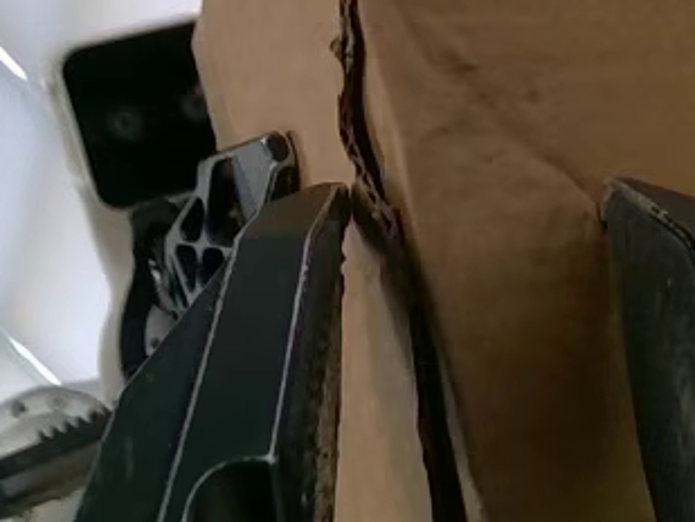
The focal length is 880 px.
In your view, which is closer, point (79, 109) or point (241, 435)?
point (241, 435)

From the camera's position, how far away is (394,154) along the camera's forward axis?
98 millimetres

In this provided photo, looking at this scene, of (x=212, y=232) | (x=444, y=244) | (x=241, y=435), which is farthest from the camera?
(x=212, y=232)

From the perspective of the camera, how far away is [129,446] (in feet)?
0.213

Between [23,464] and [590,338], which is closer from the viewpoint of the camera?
[590,338]

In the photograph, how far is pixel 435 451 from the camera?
0.320 ft

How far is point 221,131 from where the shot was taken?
0.190 metres

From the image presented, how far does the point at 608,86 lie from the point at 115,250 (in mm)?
149

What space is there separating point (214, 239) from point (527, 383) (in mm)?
86

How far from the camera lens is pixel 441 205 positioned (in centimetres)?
9.7

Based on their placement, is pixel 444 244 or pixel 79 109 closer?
pixel 444 244

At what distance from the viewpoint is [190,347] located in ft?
0.236

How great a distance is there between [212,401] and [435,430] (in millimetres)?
38

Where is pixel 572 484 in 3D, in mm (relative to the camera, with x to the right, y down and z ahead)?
(24, 23, 93)

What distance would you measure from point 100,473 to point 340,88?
54 mm

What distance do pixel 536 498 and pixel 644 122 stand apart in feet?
0.155

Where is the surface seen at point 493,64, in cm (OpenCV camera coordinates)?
(1.7, -2.3, 10.1)

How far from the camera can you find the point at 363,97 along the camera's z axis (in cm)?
10.0

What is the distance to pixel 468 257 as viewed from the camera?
9.7 cm

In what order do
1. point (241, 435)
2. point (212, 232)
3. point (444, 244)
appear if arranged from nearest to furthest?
1. point (241, 435)
2. point (444, 244)
3. point (212, 232)

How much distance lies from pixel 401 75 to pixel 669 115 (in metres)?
0.036

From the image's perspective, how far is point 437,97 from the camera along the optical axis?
9.9 cm

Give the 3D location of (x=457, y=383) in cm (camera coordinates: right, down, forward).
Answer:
(1.2, 1.3, 9.4)
